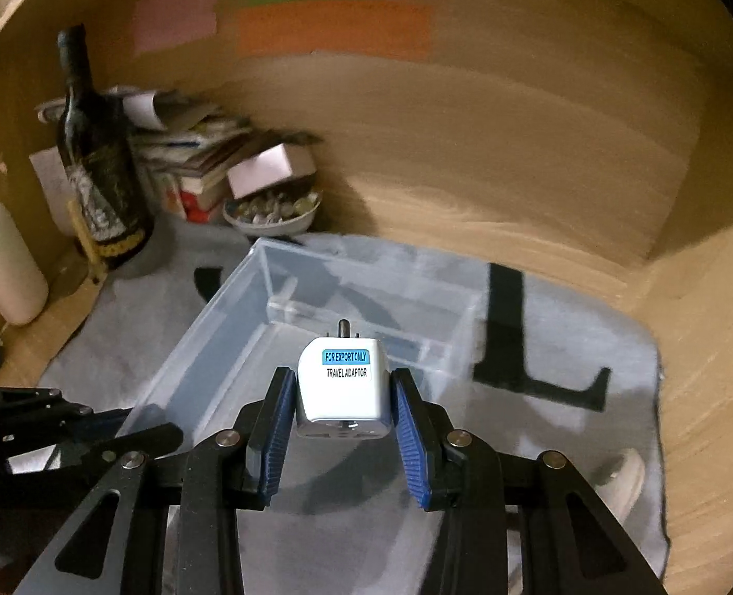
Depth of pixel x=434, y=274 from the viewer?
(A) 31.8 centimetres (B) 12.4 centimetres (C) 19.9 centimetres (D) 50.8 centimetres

A

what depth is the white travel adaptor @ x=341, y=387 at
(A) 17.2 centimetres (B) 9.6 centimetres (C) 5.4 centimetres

B

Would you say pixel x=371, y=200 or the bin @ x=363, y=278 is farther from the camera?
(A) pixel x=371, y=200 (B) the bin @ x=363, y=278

A

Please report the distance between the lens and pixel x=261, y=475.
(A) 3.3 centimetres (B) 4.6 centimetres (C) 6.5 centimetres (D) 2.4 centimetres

C

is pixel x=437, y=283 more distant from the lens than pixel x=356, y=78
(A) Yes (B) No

B

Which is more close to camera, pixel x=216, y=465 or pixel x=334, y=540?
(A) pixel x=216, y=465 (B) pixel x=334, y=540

A

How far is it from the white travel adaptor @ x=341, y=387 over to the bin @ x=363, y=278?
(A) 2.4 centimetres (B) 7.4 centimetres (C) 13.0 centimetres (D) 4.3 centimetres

C

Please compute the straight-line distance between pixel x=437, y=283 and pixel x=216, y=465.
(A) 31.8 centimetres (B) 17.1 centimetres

B

